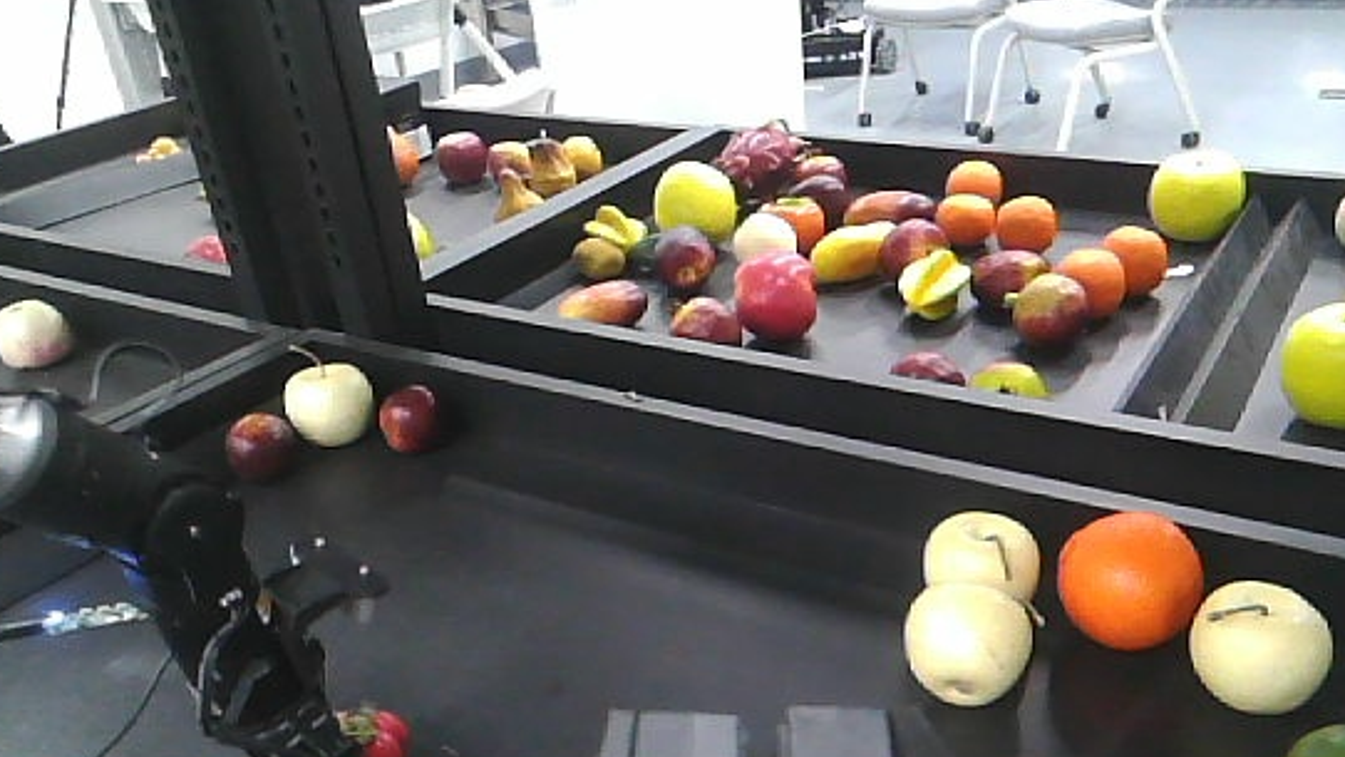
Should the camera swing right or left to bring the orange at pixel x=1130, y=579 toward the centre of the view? right
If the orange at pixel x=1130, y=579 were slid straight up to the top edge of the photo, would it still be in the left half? no
